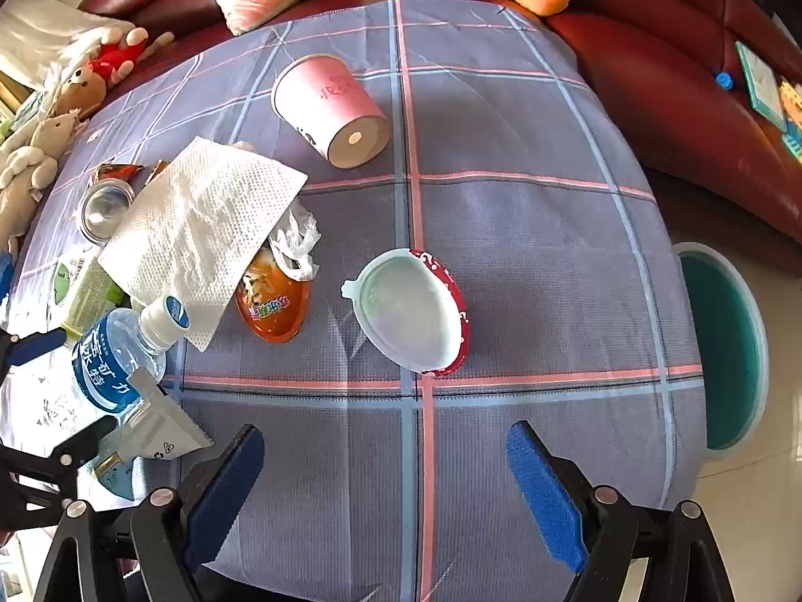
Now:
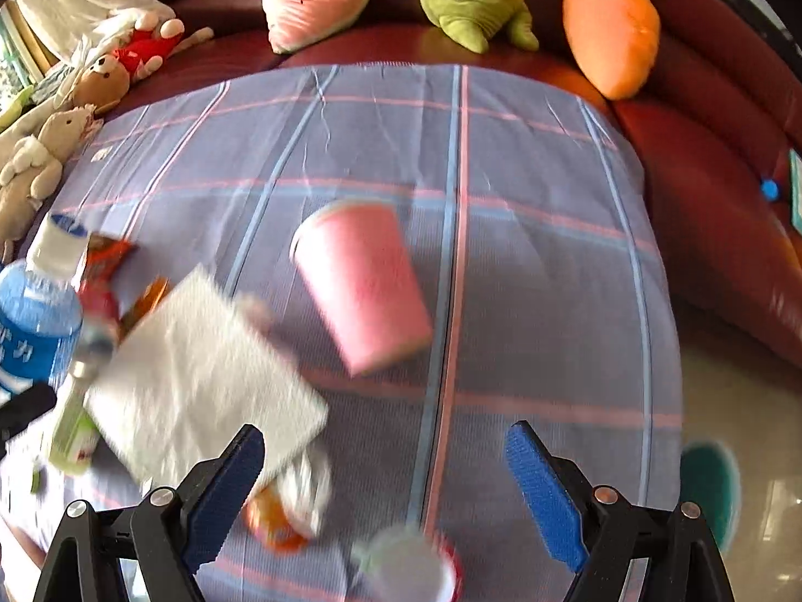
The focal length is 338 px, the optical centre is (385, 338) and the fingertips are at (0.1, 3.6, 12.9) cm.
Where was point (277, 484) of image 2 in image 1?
[268, 250]
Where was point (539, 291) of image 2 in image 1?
[479, 110]
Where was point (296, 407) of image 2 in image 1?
[281, 176]
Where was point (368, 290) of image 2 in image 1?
[330, 92]
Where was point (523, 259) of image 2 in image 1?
[461, 93]
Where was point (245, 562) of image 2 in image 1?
[242, 369]
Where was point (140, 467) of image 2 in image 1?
[144, 291]
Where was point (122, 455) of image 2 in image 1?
[129, 287]
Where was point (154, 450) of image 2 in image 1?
[157, 268]
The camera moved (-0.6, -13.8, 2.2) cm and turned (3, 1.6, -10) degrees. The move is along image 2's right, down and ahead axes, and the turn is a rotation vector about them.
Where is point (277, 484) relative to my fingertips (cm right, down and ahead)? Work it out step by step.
Same point in image 1: (268, 250)
Lens distortion: too large to triangulate
Estimated depth ≈ 17.2 cm
Right of the camera ≈ -6.2 cm
Down from the camera ≈ 8.3 cm
From the fingertips = (right, down, depth) − fingertips = (-6.2, 8.3, 17.2) − (0.1, 3.6, 12.9) = (-6.3, 4.7, 4.3) cm
Between the fingers? no
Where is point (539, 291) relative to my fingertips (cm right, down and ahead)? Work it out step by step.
Same point in image 1: (479, 110)
Lens distortion: too large to triangulate
Estimated depth ≈ 22.9 cm
Right of the camera ≈ 11.3 cm
Down from the camera ≈ -3.4 cm
From the fingertips = (right, down, depth) − fingertips = (11.3, -3.4, 22.9) − (0.1, 3.6, 12.9) = (11.2, -7.0, 10.0) cm
Between the fingers? no
